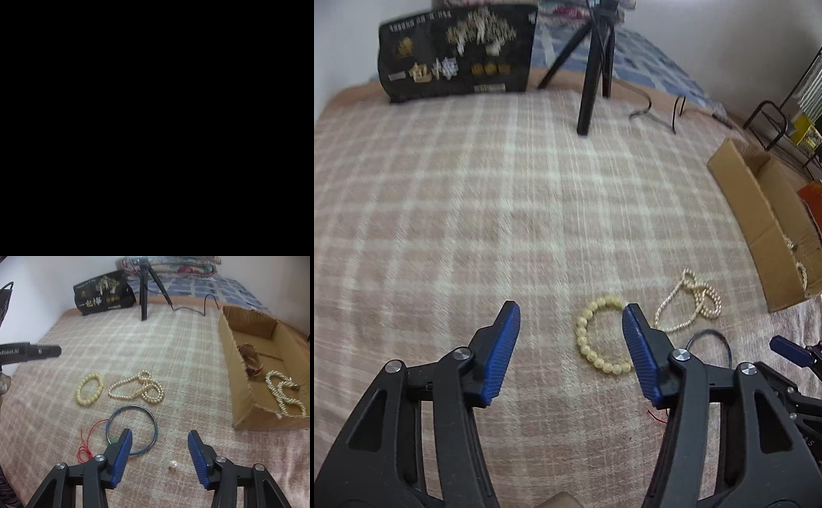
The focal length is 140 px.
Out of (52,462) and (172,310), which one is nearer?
(52,462)

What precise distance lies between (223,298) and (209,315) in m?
0.30

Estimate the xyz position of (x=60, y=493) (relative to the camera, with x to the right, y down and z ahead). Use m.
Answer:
(-0.046, 0.051, 0.037)

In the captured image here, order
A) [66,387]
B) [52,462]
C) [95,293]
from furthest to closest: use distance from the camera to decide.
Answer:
[95,293]
[66,387]
[52,462]

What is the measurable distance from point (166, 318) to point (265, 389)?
0.943ft

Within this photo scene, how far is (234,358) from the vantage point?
0.17 meters

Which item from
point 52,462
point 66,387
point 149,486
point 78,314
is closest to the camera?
point 149,486

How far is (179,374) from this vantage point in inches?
8.59

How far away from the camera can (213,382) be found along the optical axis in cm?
20.1

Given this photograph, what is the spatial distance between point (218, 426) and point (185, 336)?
0.657ft

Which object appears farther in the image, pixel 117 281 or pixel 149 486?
pixel 117 281

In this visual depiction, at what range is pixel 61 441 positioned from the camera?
16.9cm

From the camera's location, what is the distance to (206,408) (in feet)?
0.58

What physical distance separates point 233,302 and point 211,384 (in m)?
0.53

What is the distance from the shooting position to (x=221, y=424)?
0.16 metres

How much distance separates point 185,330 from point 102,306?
1.118 feet

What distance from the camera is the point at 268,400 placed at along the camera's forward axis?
6.27 inches

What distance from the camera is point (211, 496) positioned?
10.7 cm

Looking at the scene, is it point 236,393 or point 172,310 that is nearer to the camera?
point 236,393

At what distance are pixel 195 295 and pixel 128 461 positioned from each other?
63.7cm

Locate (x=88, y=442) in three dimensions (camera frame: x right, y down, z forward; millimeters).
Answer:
(-96, 83, 166)

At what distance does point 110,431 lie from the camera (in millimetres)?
174

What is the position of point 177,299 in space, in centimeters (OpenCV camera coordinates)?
(7.9, -30.6, 43.8)
